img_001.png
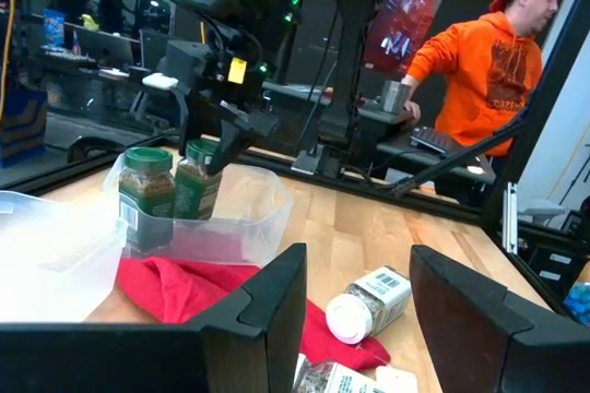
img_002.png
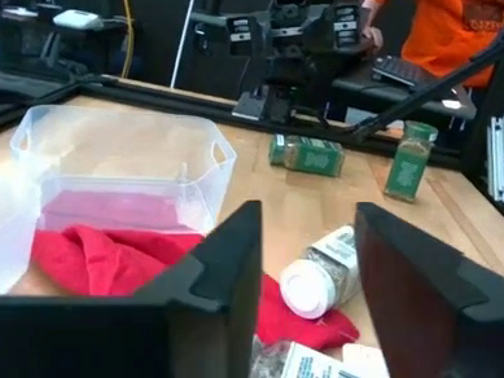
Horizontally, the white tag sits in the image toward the right.
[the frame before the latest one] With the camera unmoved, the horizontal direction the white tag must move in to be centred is left.
